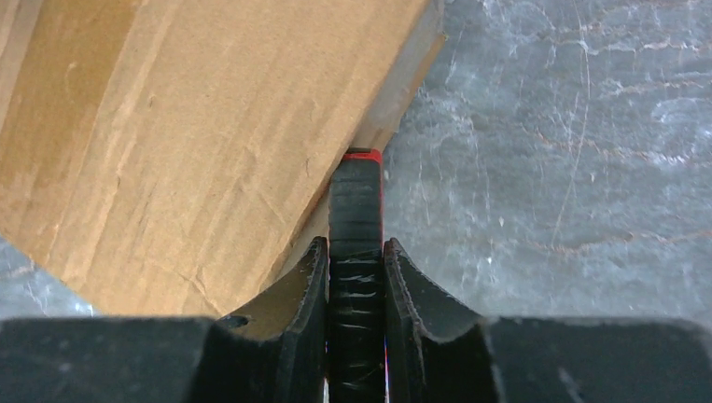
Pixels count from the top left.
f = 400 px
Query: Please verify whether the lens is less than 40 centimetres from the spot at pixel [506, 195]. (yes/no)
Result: yes
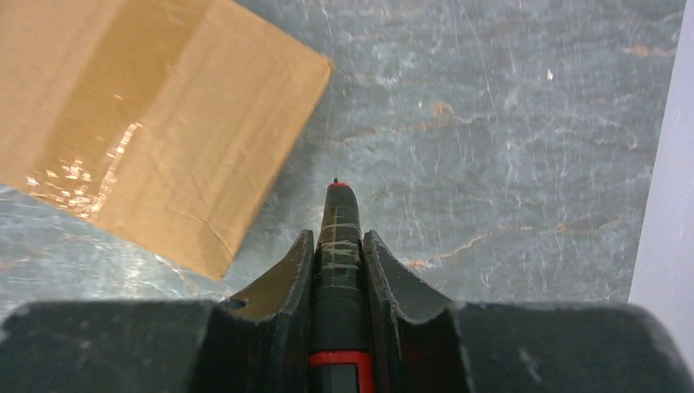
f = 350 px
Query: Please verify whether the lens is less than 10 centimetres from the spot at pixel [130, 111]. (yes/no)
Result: no
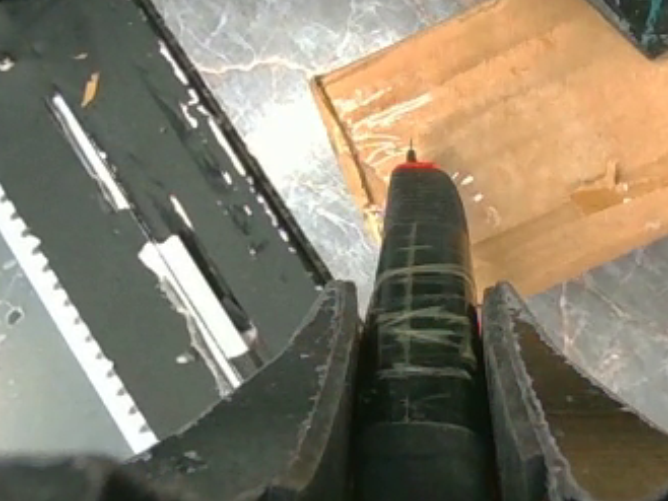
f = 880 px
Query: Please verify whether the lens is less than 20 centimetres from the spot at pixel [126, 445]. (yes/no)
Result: no
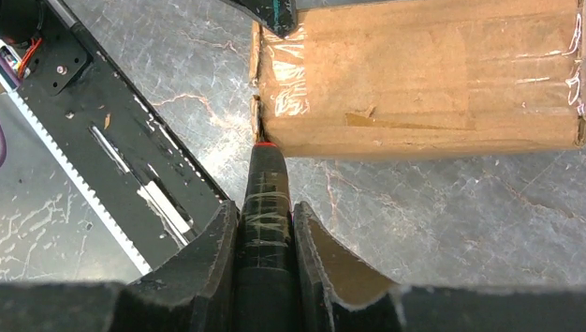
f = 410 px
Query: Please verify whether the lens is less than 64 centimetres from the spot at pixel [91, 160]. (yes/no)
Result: yes
